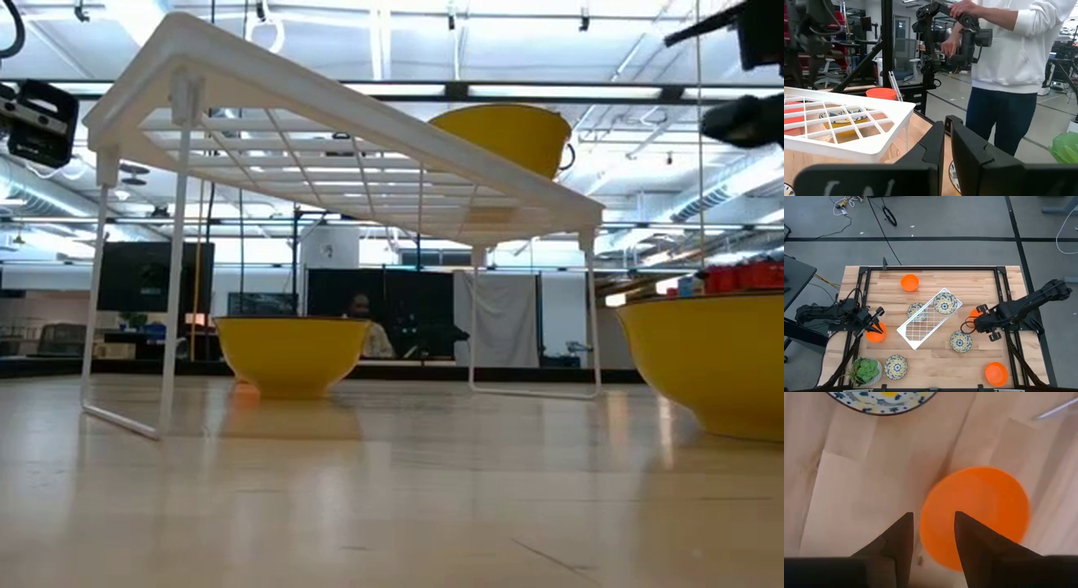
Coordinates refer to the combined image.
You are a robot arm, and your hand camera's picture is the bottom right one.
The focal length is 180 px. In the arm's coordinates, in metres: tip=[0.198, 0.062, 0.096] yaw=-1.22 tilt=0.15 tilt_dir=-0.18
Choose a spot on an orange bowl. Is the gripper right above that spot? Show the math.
Orange bowl: pixel (981, 496)
Spot straight below the gripper: (919, 483)
Gap right in the picture ≈ 0.076 m
Gap up in the picture ≈ -0.016 m
Picture right, in the arm's axes = (cos(yaw), sin(yaw)) = (cos(-1.22), sin(-1.22)) = (0.344, -0.939)
Picture up, in the arm's axes = (-sin(yaw), cos(yaw)) = (0.939, 0.344)
Move = gap right · picture right + gap up · picture up = 0.076 · (0.344, -0.939) + (-0.016) · (0.939, 0.344) = (0.011, -0.077) m
Target = tip + move = (0.198, 0.062) + (0.011, -0.077) = (0.209, -0.015) m
Distance to move = √(0.011² + (-0.077)²) = 0.078 m
Lined up (within 0.02 m)? 0.078 ≥ 0.02, so no
